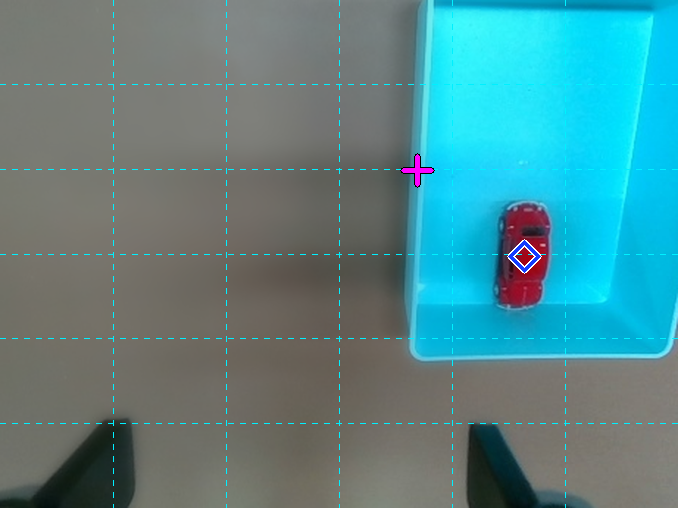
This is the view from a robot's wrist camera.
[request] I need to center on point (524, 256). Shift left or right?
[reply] From what I can see, right.
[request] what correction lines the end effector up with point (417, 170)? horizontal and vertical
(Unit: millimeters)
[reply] Shift it 76mm to the right and 73mm up.
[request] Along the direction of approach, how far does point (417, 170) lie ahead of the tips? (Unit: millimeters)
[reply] Still 332mm.
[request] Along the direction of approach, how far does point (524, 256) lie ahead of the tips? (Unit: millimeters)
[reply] Roughly 384mm ahead of the tips.
